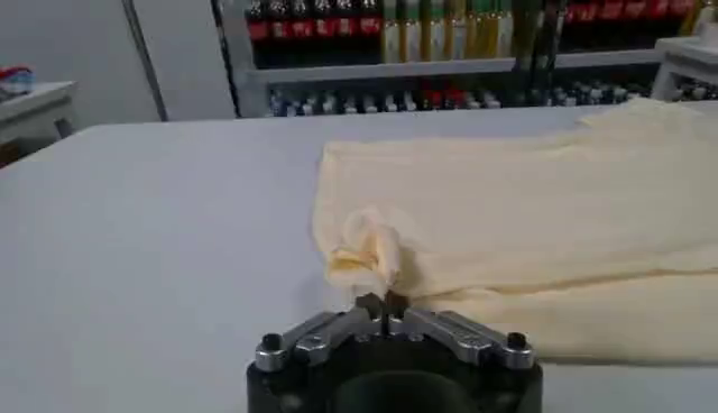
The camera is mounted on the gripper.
Is the spot at (x=554, y=57) nearer to the camera than the spot at (x=251, y=276), or the other way round?
The spot at (x=251, y=276)
How much more depth does the spot at (x=146, y=139) have than the spot at (x=12, y=287)? (Unit: millimeters) No need to be exact.
209 mm
Order the spot at (x=153, y=310) and the spot at (x=509, y=66) by distance to the camera: which is closest?
The spot at (x=153, y=310)
What depth does the camera see the spot at (x=486, y=101) at? (Unit: millimeters) No need to be exact.
1270 mm
Report the point-to-point distance between the spot at (x=509, y=66) and the spot at (x=146, y=139). (Unit: millimeters) No need to be exact.
1156 mm
